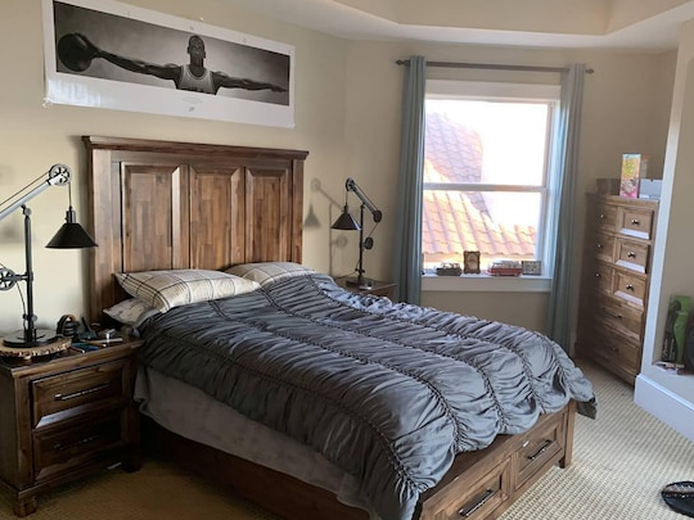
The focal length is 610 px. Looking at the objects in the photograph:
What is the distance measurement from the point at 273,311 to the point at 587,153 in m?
2.80

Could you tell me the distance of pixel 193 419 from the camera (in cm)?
262

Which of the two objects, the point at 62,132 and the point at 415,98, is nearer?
the point at 62,132

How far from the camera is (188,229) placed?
3.44 metres

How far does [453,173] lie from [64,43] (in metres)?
2.75

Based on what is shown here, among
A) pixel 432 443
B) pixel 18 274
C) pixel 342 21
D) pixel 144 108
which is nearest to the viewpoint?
pixel 432 443

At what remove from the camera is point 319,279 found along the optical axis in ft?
12.0

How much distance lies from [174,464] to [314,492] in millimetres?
966

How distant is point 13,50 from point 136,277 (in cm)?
114

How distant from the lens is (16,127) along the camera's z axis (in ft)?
8.94

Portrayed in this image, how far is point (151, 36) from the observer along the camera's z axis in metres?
3.19

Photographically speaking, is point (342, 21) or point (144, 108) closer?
point (144, 108)

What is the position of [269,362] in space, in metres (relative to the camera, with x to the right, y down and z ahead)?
(-0.30, 0.40, 2.40)

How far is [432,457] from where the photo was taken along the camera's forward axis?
6.49 ft

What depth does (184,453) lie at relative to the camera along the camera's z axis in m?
2.78

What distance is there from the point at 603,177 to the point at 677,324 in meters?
1.33

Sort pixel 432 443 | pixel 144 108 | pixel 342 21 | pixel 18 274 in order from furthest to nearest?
pixel 342 21 → pixel 144 108 → pixel 18 274 → pixel 432 443

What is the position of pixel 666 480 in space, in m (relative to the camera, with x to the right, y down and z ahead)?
(1.50, 1.04, 2.87)

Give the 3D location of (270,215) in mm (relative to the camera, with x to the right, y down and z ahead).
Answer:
(-482, -284, 3882)

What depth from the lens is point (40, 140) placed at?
111 inches

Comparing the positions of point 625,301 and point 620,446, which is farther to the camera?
point 625,301

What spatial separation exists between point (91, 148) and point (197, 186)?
651 mm

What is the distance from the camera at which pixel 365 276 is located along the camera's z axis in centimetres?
451
